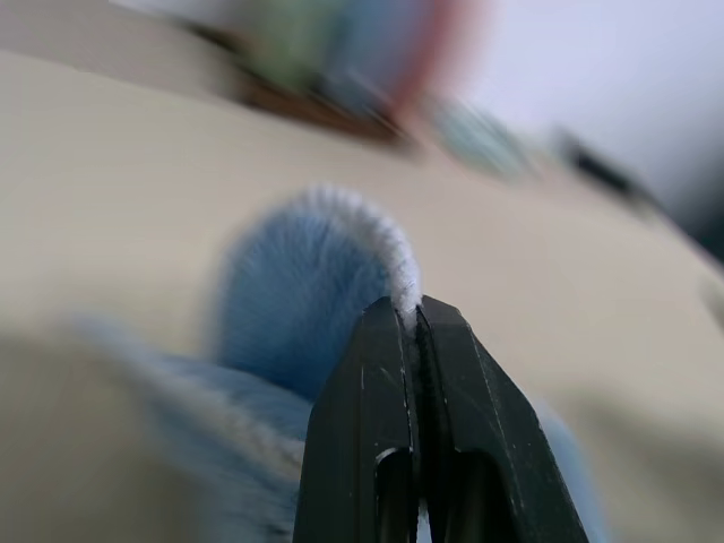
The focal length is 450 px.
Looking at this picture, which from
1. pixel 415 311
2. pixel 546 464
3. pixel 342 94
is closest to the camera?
pixel 546 464

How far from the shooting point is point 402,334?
0.251 ft

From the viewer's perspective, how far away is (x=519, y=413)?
6.4 cm

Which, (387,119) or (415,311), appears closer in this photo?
(415,311)

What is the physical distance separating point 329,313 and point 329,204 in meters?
0.03

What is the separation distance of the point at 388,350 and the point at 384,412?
12mm

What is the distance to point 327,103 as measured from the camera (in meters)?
0.46

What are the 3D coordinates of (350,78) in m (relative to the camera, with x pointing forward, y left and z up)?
(0.472, 0.014, 0.209)

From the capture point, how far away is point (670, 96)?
848mm

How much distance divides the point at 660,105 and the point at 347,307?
100.8 cm

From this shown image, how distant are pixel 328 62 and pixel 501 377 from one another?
0.43 m

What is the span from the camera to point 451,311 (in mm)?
81

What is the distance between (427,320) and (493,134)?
61.9 cm

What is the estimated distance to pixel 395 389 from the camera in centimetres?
6.5

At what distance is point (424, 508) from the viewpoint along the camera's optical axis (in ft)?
0.21

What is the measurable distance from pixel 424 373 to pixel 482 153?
582 millimetres

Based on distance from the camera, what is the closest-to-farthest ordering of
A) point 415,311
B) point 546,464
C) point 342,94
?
point 546,464 → point 415,311 → point 342,94

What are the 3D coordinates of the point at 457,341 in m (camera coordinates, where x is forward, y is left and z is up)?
(0.073, -0.015, -0.011)

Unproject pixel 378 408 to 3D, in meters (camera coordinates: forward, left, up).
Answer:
(0.062, -0.002, -0.019)

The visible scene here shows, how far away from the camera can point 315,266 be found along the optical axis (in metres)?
0.11

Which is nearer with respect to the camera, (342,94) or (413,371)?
(413,371)

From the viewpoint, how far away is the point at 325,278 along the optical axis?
0.11 metres
